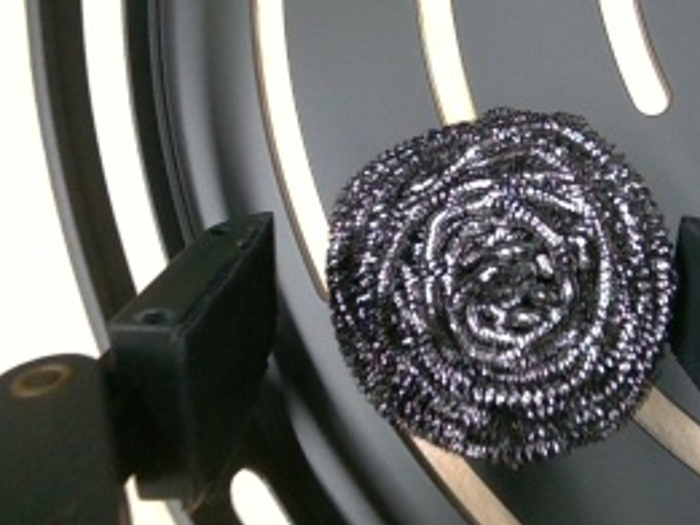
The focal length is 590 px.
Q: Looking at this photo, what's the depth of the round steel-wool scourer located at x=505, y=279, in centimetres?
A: 7.3 cm from the camera.
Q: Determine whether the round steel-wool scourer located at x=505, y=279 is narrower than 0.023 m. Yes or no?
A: No.
